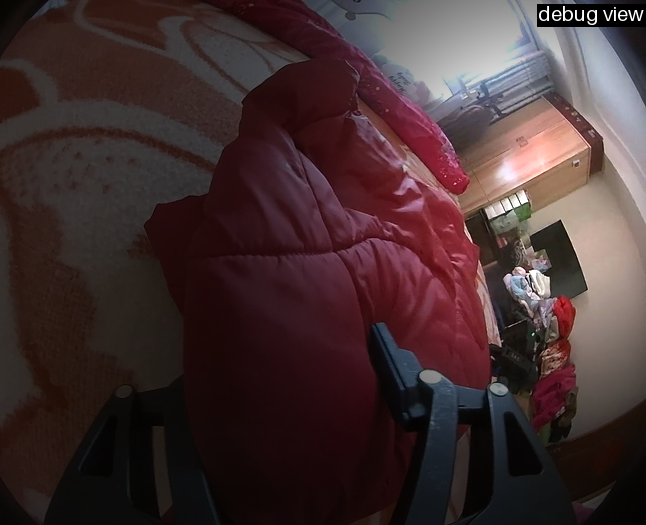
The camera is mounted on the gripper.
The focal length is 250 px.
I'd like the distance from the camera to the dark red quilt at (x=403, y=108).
70.1 cm.
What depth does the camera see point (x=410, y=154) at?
75.3 cm.
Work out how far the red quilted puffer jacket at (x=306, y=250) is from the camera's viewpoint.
9.5 cm.
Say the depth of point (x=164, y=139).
16.2 cm.
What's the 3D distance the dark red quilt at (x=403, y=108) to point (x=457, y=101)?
82.9 cm.
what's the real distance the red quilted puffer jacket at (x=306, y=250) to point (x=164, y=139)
16.9 cm.
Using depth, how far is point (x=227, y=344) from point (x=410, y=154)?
87.9 cm.
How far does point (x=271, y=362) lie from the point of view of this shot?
6.4 cm.
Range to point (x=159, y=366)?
11.5 cm.
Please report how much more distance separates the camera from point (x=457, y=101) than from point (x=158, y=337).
96.4 cm.
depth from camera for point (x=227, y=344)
6.4 cm.
